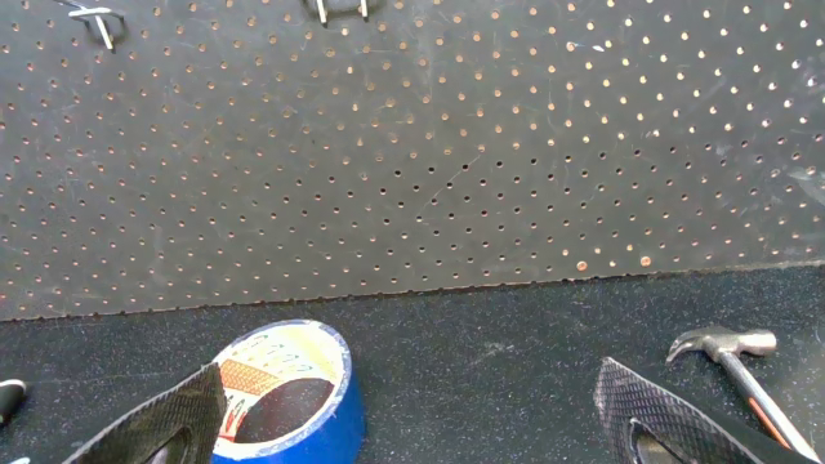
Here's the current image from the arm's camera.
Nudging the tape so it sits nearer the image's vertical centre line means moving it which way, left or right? Right
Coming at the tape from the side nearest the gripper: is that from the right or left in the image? Right
